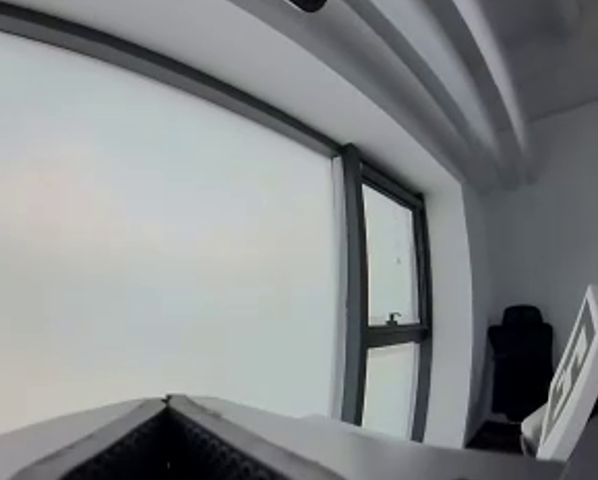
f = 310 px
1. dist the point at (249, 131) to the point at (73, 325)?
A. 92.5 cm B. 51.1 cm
A. 92.5 cm
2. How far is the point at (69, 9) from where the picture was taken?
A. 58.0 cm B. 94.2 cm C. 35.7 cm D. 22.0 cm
A. 58.0 cm
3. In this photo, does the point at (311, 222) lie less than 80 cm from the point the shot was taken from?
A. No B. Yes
A. No
